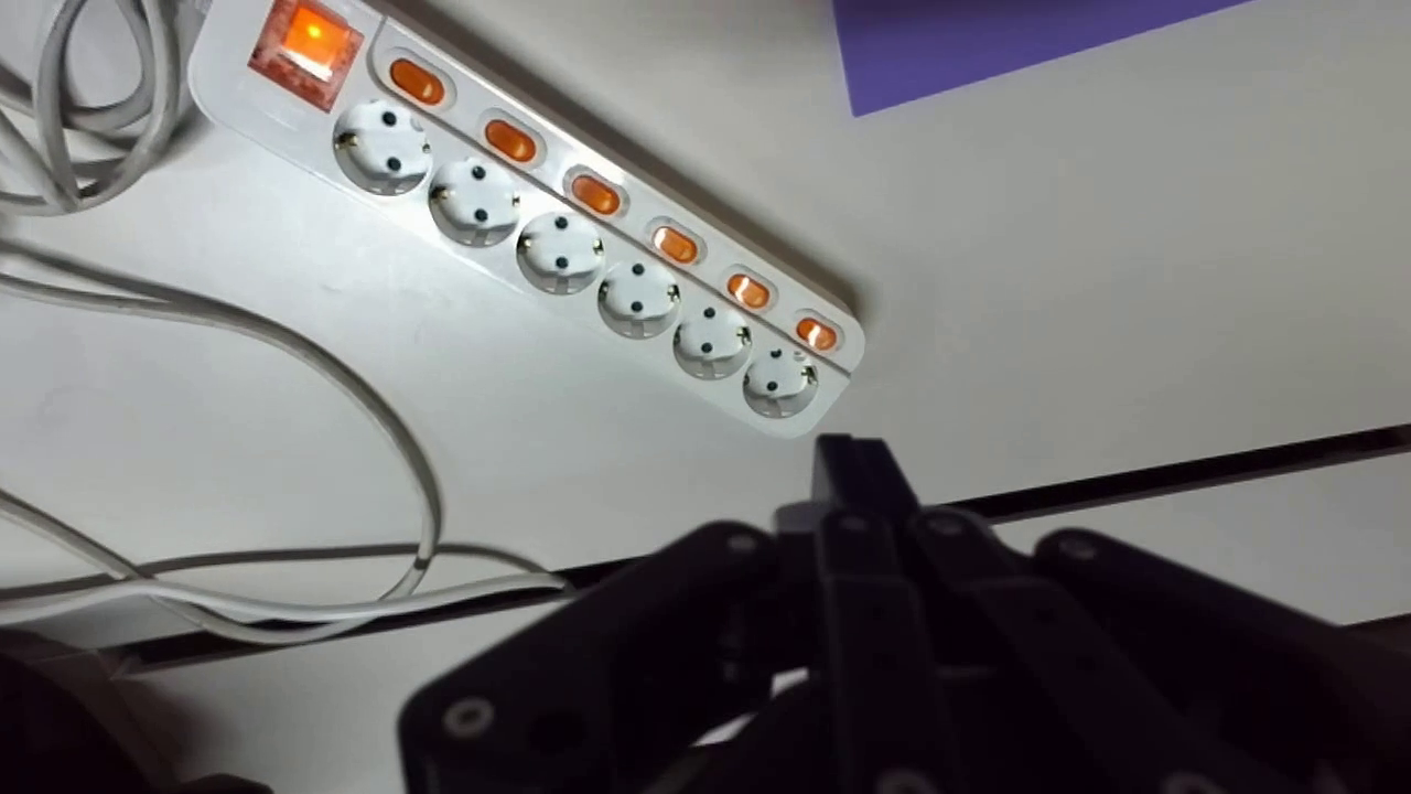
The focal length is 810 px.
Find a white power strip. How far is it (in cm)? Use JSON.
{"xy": [375, 108], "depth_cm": 34.4}
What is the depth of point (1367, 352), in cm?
49.1
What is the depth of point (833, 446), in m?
0.162
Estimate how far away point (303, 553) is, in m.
0.462
